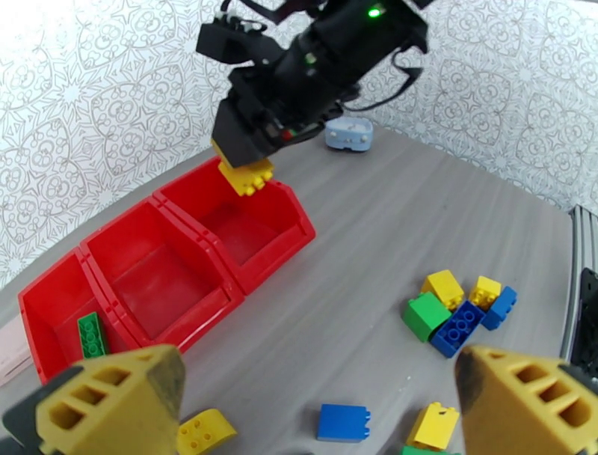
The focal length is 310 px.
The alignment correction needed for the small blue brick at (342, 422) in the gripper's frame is 23 millimetres right and 166 millimetres down.
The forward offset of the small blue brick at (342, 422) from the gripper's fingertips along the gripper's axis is 57 millimetres.
